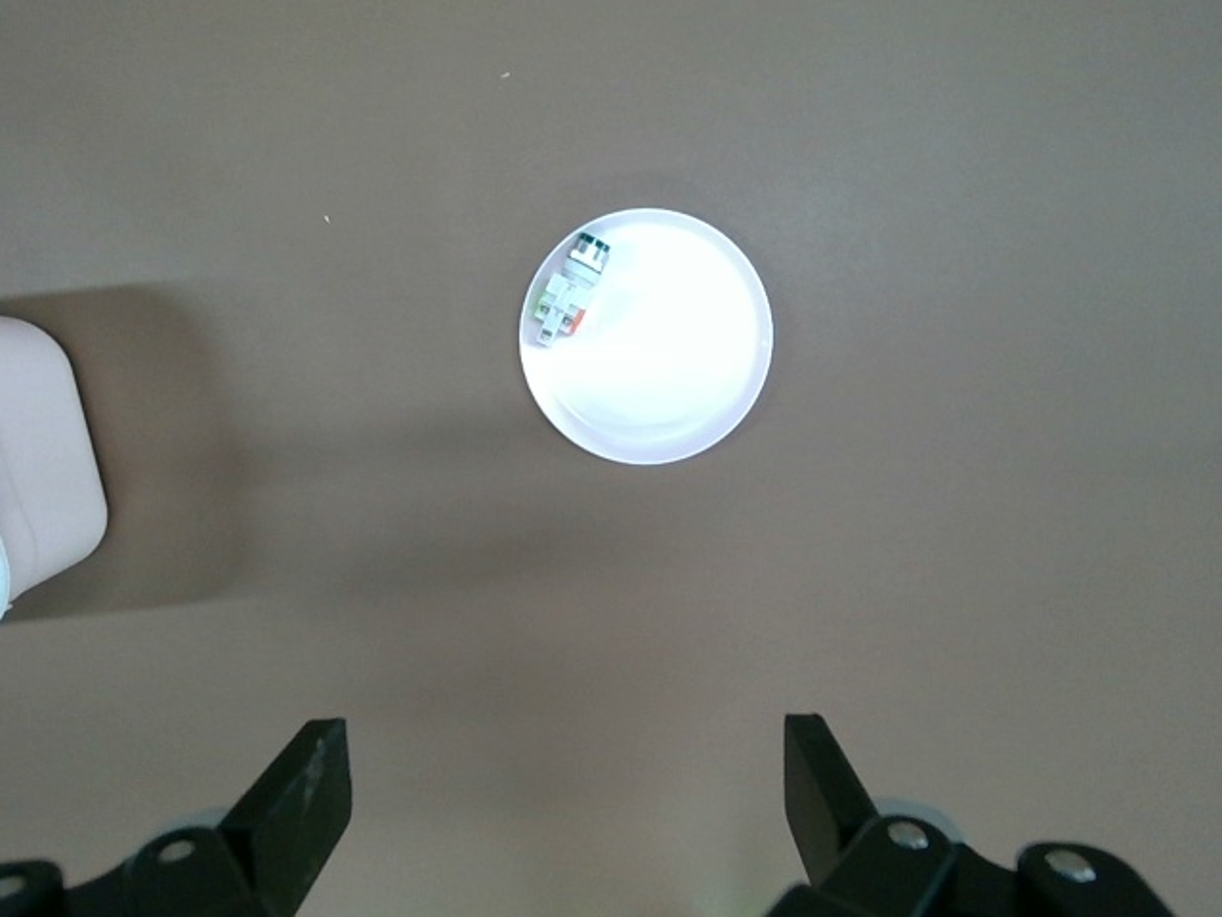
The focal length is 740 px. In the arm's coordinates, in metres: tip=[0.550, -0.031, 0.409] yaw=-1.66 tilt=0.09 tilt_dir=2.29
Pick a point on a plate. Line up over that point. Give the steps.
Plate: pixel (659, 373)
Going straight down, the gripper lands at: (627, 444)
Error right in the image ≈ 0.024 m
Error up in the image ≈ 0.053 m
Image right, in the arm's axes = (cos(yaw), sin(yaw)) = (cos(-1.66), sin(-1.66)) = (-0.089, -0.996)
Image up, in the arm's axes = (-sin(yaw), cos(yaw)) = (0.996, -0.089)
Move = error right × image right + error up × image up = 0.024 × (-0.089, -0.996) + 0.053 × (0.996, -0.089) = (0.051, -0.029) m
New position = tip + move = (0.550, -0.031) + (0.051, -0.029) = (0.601, -0.060) m
Distance to move = √(0.051² + (-0.029)²) = 0.059 m
Already lined up (within 0.02 m)? 0.059 ≥ 0.02, so no
